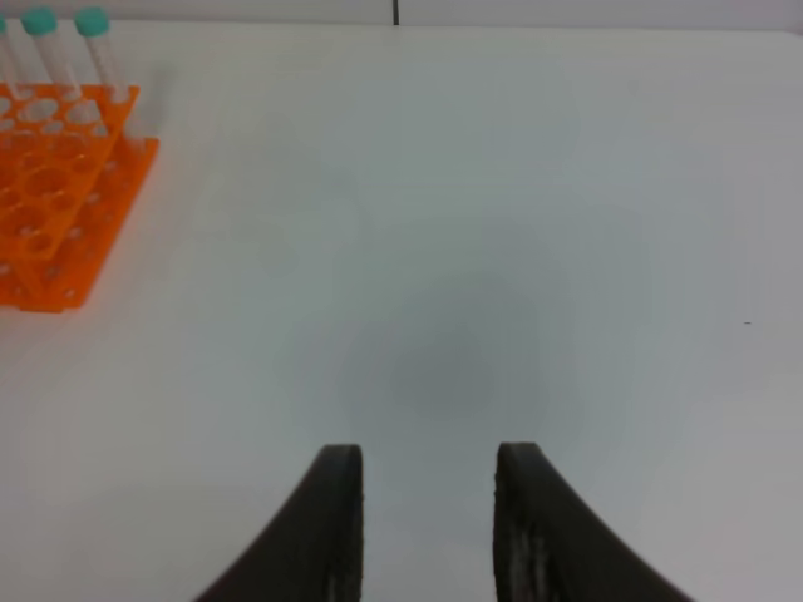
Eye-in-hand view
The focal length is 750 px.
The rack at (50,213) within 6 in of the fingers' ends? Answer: no
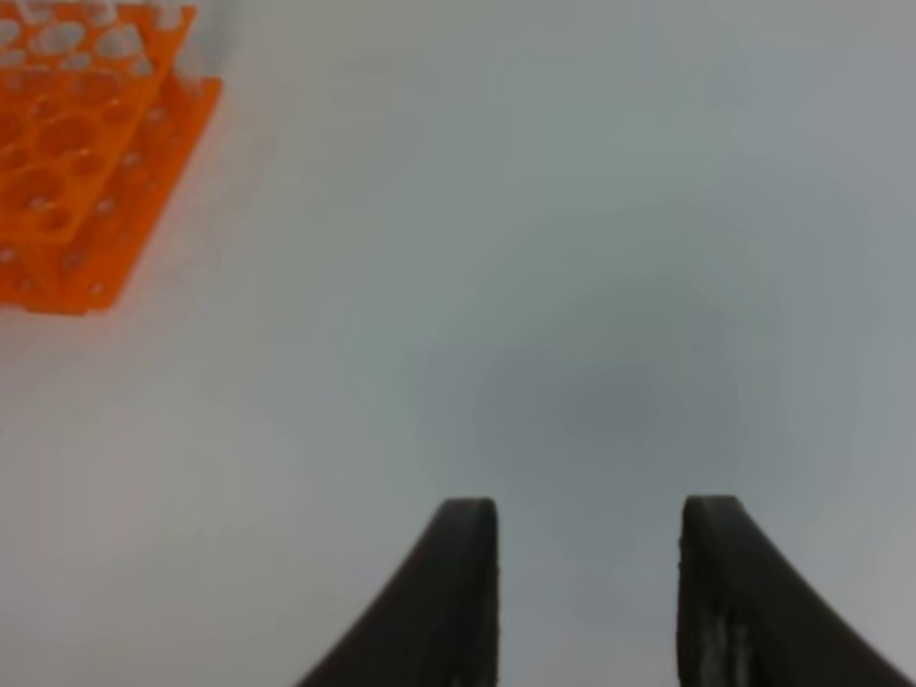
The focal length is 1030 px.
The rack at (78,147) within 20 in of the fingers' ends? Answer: yes
